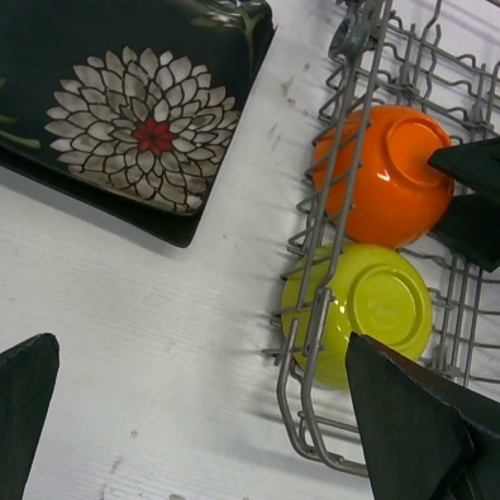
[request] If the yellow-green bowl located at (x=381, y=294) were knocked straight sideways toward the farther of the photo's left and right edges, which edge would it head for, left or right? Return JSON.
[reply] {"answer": "left"}
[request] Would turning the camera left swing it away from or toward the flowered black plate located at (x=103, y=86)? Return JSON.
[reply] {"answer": "toward"}
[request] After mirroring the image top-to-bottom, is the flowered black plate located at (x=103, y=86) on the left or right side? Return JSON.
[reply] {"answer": "left"}
